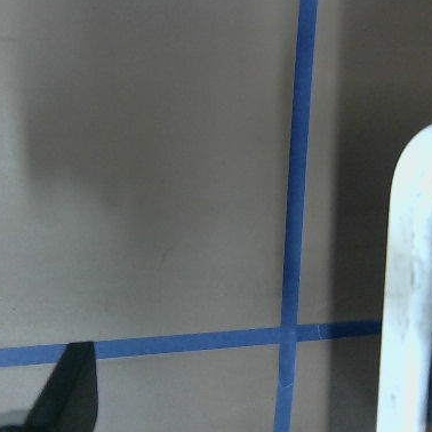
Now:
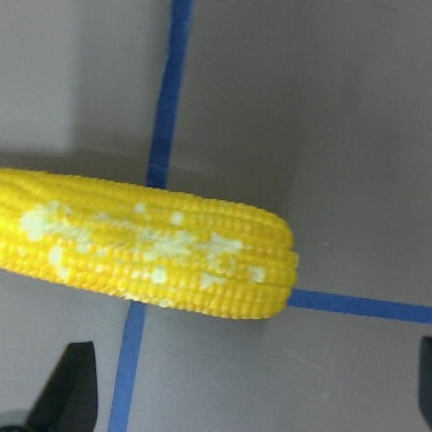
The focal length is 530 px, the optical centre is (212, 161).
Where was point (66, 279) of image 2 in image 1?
out of view
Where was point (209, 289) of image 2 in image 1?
out of view
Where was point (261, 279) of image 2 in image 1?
out of view
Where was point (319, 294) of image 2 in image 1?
[6, 350]
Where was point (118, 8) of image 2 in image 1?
out of view
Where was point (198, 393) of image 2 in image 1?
out of view
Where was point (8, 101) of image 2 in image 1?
out of view
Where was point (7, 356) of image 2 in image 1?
out of view
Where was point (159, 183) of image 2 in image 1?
out of view
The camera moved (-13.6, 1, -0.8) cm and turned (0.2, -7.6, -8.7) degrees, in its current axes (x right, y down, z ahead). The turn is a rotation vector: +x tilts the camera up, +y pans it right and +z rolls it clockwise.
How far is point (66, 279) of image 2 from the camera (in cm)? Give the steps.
Same point in image 1: out of view, so can't triangulate
Estimated depth ≈ 22.4 cm
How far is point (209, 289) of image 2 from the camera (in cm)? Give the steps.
Same point in image 1: out of view, so can't triangulate
Estimated depth ≈ 22.2 cm
